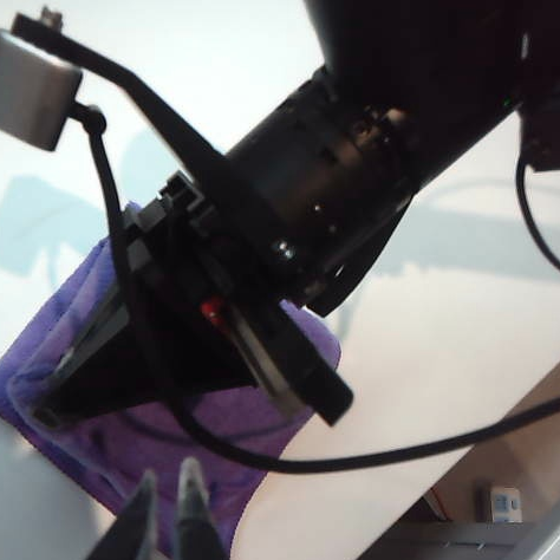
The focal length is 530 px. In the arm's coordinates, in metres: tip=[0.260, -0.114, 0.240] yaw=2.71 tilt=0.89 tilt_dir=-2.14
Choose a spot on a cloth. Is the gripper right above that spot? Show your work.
Cloth: at (105, 451)
Spot straight below the gripper: (133, 496)
Offset right in the picture ≈ -0.016 m
Offset up in the picture ≈ 0.021 m
Picture right, in the arm's axes = (cos(yaw), sin(yaw)) = (cos(2.71), sin(2.71)) = (-0.908, 0.418)
Picture up, in the arm's axes = (-sin(yaw), cos(yaw)) = (-0.418, -0.908)
Move = offset right × picture right + offset up × picture up = -0.016 × (-0.908, 0.418) + 0.021 × (-0.418, -0.908) = (0.006, -0.026) m
New position = tip + move = (0.260, -0.114) + (0.006, -0.026) = (0.266, -0.140) m
Distance to move = √(0.006² + (-0.026)²) = 0.027 m
Lined up (within 0.02 m)? 0.027 ≥ 0.02, so no
